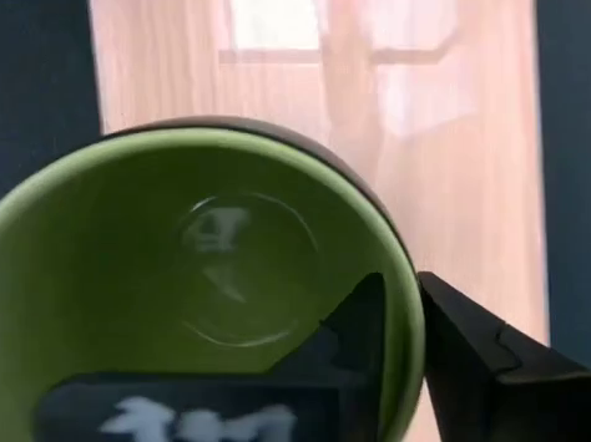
how far is the green mug in front of gripper along the direction its pointing
Report lengths in millimeters. Roughly is fine. Number only.
=> 23
Test item: indicate whether the green mug is located left or right of the gripper.
=> left
